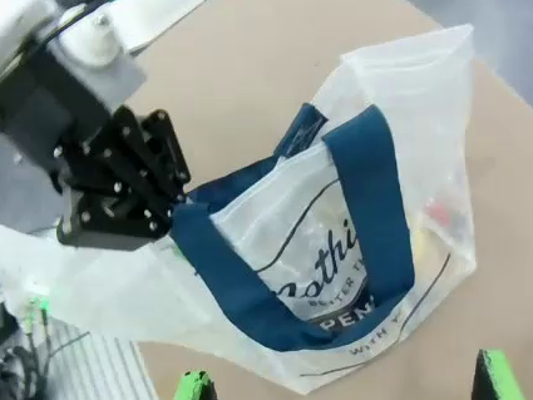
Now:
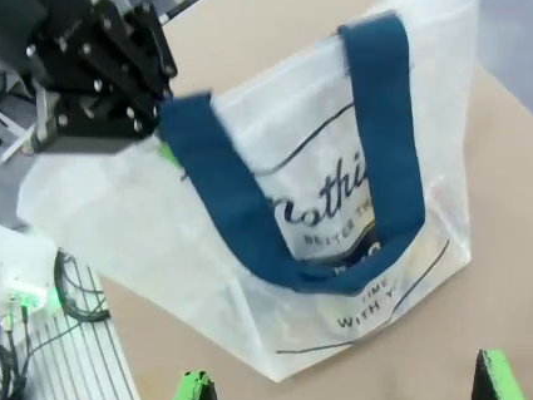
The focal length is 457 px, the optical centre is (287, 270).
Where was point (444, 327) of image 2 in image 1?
[448, 331]
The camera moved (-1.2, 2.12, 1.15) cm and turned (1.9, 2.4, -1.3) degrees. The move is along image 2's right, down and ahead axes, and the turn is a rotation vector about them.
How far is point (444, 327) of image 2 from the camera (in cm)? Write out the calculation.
Same point in image 1: (448, 331)
Lens distortion: too large to triangulate
Depth by eye ≈ 38.8 cm
